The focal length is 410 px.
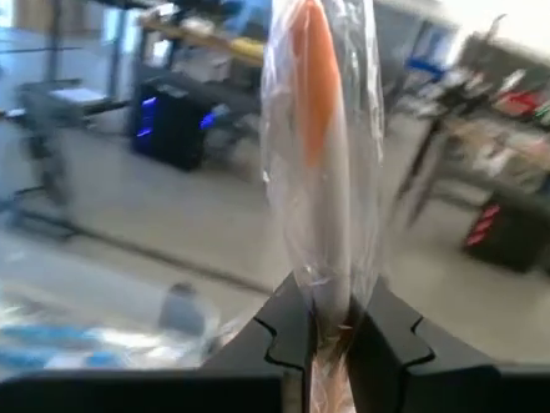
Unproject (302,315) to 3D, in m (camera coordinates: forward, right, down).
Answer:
(0.075, 0.005, 0.020)

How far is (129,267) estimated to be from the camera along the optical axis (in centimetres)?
177.1

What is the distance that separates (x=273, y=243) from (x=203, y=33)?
1489mm

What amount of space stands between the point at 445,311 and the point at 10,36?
4470 millimetres

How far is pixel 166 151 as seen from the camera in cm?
288.6

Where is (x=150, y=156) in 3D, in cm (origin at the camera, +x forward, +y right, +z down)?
(291.6, -88.4, -35.5)

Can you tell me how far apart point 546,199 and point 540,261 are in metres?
0.489

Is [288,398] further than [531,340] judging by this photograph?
No

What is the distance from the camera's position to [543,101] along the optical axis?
3.198 metres

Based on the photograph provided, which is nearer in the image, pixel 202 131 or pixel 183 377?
pixel 183 377

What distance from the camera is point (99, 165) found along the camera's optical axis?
254.7 cm

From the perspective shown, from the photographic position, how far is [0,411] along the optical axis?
0.036 m

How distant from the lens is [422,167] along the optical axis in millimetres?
3654

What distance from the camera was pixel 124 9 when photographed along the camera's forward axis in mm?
2768

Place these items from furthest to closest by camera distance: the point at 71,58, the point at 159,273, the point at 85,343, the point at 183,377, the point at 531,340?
the point at 71,58 → the point at 531,340 → the point at 159,273 → the point at 85,343 → the point at 183,377

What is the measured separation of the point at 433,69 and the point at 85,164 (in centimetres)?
273.6

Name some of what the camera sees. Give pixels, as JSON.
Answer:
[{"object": "orange-headed wrapped toothbrush", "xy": [318, 136]}]

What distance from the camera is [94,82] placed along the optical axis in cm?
353.4
